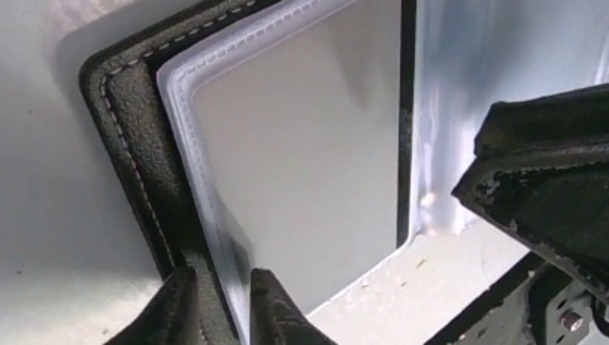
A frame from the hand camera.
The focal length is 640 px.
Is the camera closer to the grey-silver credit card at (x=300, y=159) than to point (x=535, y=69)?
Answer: Yes
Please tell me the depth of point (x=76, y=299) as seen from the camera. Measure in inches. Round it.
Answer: Looks like 5 inches.
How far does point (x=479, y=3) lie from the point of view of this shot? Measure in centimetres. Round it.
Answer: About 15 centimetres.
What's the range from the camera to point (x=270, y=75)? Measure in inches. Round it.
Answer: Approximately 5 inches.
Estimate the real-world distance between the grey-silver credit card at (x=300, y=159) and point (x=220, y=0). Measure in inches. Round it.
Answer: My estimate is 2 inches.
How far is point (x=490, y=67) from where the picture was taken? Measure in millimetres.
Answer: Roughly 167 millimetres from the viewpoint.
